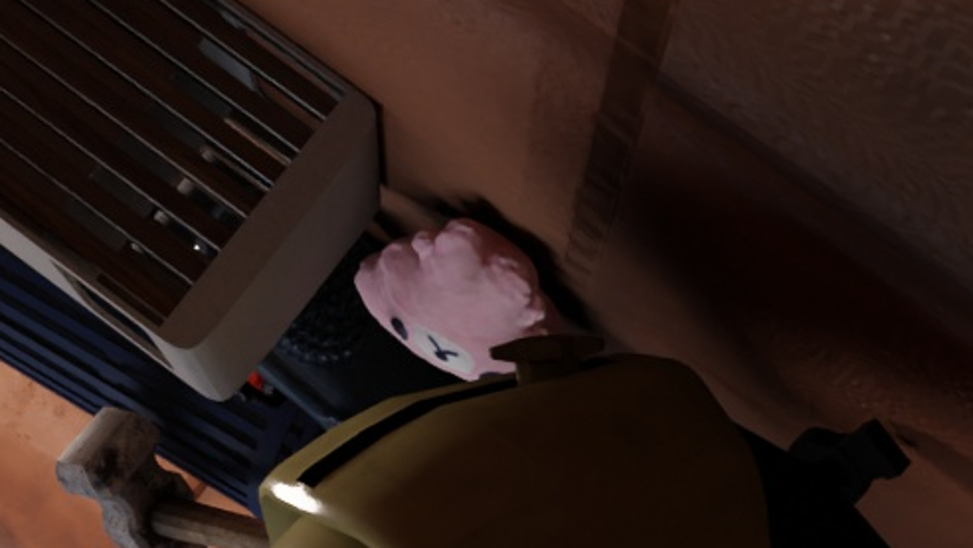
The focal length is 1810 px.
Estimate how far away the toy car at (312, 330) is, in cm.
86.9
